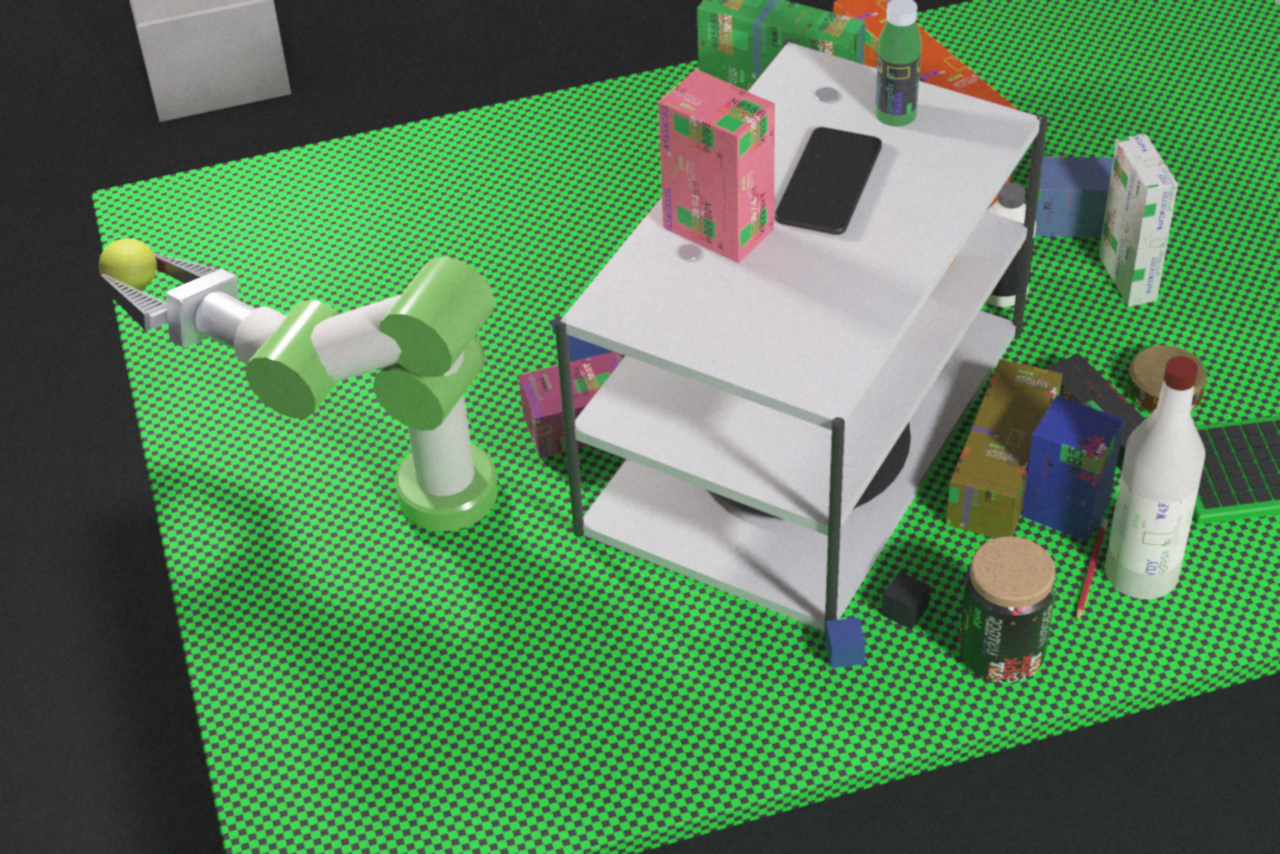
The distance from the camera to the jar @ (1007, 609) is 7 ft.
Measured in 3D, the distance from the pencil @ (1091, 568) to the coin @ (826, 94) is 2 ft.
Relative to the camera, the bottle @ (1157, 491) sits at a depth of 7 ft.
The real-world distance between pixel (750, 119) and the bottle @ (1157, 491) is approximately 2 ft.
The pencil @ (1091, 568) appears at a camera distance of 8 ft.
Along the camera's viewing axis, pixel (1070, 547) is 8 ft out.
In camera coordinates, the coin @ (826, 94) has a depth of 8 ft.
